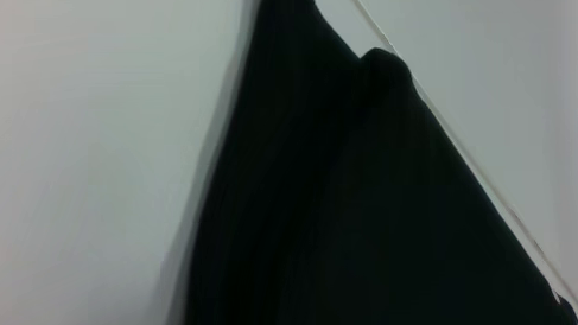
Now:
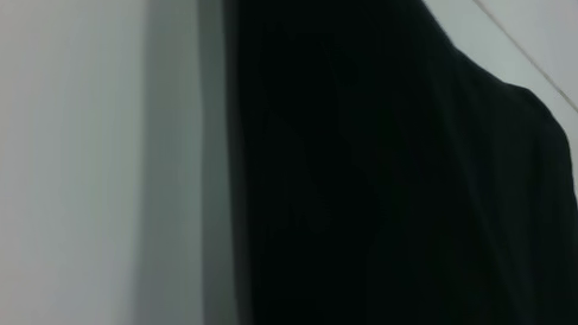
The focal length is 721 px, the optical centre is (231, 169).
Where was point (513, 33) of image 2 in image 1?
out of view
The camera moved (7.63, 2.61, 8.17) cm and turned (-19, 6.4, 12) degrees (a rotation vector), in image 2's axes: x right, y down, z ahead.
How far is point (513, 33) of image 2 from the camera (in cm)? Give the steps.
Match in image 1: out of view, so can't triangulate
Depth ≈ 51.1 cm
